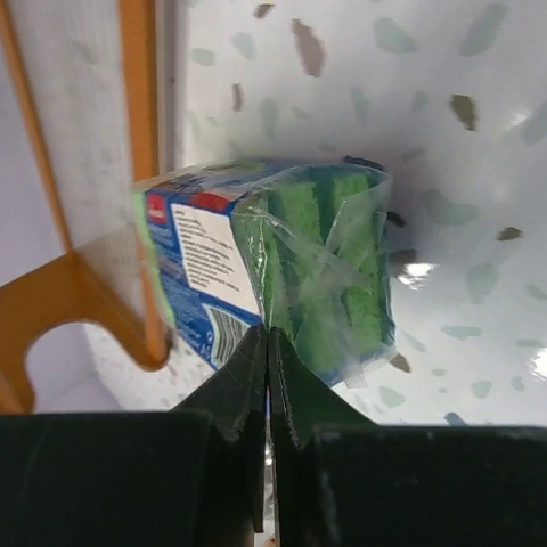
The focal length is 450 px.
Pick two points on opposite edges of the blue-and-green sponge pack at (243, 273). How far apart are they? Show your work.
Physical size ≈ 9.4 cm
Edge pixels: (154, 276), (386, 269)
Size in the image = sqrt((386 - 154)^2 + (276 - 269)^2) = 232 px
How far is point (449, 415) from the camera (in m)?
0.23
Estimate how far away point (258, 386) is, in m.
0.09
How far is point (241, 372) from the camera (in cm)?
10.0
